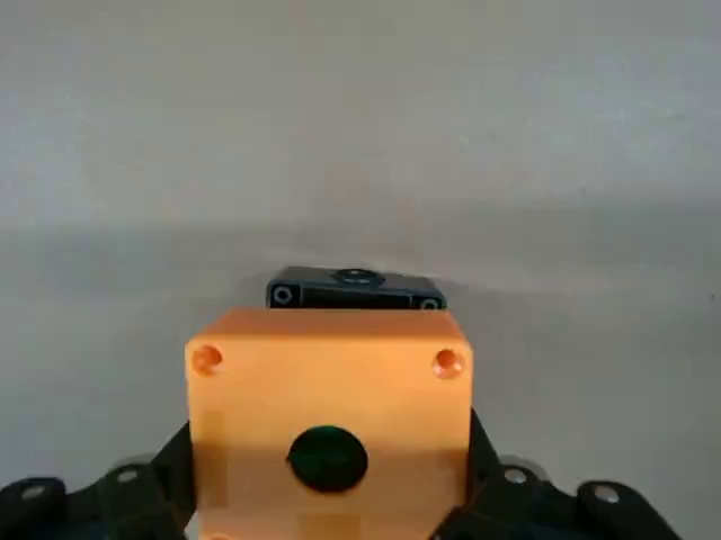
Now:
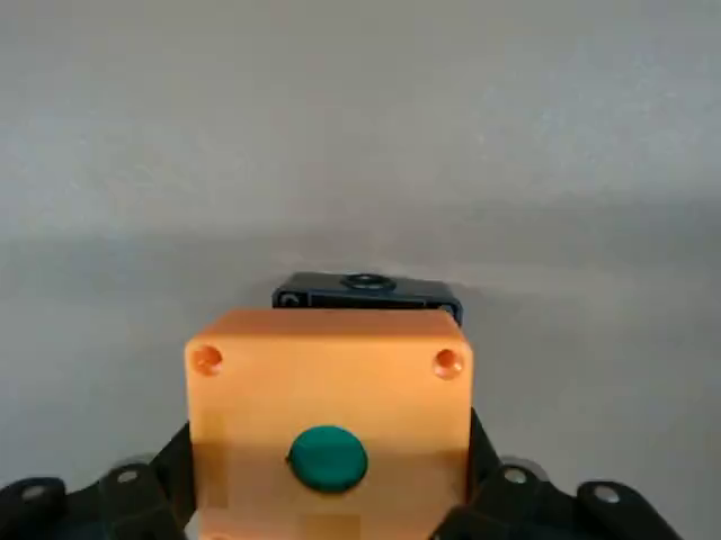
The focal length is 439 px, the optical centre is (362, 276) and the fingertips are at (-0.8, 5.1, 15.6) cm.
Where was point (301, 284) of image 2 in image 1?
[293, 277]
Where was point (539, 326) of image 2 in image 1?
[524, 322]
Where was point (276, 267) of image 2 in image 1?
[268, 261]
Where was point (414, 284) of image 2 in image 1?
[402, 279]
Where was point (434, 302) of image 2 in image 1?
[420, 296]
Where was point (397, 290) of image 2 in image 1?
[385, 285]
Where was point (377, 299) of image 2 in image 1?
[367, 293]
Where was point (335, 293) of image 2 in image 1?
[326, 286]
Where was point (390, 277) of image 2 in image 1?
[379, 272]
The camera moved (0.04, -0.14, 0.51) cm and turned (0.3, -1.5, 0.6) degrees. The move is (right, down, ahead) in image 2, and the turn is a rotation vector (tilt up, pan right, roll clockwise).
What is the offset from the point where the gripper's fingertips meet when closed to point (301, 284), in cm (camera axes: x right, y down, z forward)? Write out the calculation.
In image 1: (293, 277)
Lens distortion: small
Without the rotation = (293, 277) rotated by (-0.3, 1.5, -0.6) degrees = (305, 280)
Parallax in x = 305 − 301 = 4 px, too small to triangulate
Depth by eye ≈ 16.8 cm
Right of the camera = (x − centre x) × depth ÷ focal length = (301 − 362) × 16.8 ÷ 439 = -2.3 cm
Down from the camera = (y − centre y) × depth ÷ focal length = (284 − 276) × 16.8 ÷ 439 = 0.3 cm
From the fingertips = (right, down, depth) − fingertips = (-2.3, 0.3, 16.8) − (-0.8, 5.1, 15.6) = (-1.5, -4.8, 1.2) cm
Between the fingers? no
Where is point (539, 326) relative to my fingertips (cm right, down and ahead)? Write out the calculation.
In image 1: (524, 322)
Lens distortion: small
Without the rotation = (524, 322) rotated by (-0.3, 1.5, -0.6) degrees = (538, 323)
Parallax in y = 323 − 326 = -3 px, too small to triangulate
Depth by eye ≈ 19.0 cm
Right of the camera = (x − centre x) × depth ÷ focal length = (539 − 362) × 19.0 ÷ 439 = 7.7 cm
Down from the camera = (y − centre y) × depth ÷ focal length = (326 − 276) × 19.0 ÷ 439 = 2.2 cm
From the fingertips = (right, down, depth) − fingertips = (7.7, 2.2, 19.0) − (-0.8, 5.1, 15.6) = (8.5, -2.9, 3.4) cm
Between the fingers? no
